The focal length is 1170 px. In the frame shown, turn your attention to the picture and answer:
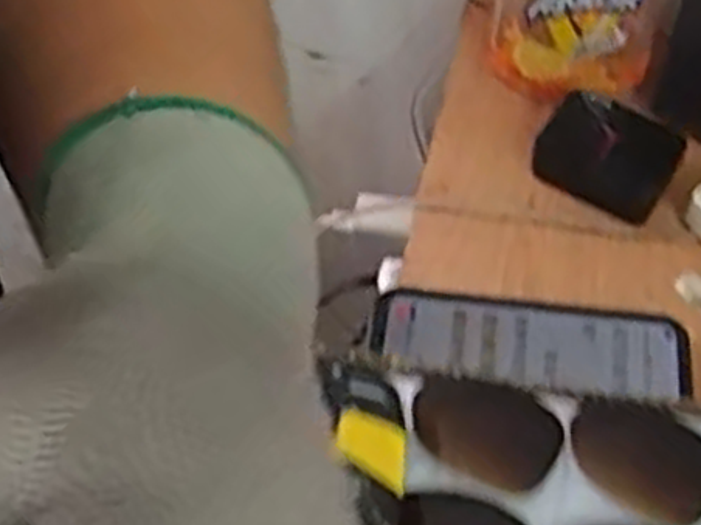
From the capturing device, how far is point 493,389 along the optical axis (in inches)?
18.41

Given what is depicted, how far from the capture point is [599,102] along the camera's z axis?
663 mm

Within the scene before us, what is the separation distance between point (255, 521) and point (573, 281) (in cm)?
48.2

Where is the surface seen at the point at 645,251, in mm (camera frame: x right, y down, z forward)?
(165, -6, 641)

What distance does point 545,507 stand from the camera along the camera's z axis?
1.425 ft

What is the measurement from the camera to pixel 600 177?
0.66 metres

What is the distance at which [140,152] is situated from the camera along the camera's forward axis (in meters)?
0.26

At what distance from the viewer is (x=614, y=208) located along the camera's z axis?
0.65 meters

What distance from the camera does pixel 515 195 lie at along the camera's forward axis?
0.66 m

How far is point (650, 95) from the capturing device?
70.2 centimetres

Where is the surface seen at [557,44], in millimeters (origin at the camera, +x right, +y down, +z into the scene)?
(117, -124, 649)

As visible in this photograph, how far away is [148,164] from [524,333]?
0.38 m

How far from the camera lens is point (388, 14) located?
2.614ft

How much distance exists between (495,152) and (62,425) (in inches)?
20.58

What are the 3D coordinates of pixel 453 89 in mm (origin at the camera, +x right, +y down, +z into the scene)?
(63, -106, 704)
